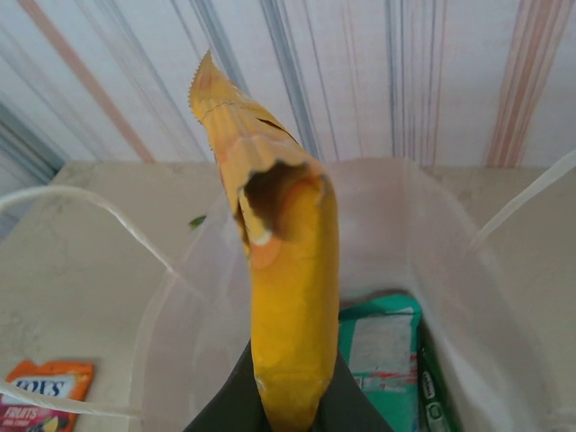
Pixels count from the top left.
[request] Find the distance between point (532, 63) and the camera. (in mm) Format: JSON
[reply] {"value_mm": 368}
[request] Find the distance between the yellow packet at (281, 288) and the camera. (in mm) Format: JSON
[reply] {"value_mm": 57}
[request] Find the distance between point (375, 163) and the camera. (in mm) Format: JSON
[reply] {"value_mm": 201}
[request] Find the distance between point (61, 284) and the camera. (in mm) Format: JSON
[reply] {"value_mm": 583}
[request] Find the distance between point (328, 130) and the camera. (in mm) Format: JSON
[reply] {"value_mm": 521}
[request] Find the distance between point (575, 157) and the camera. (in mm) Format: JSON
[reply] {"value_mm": 444}
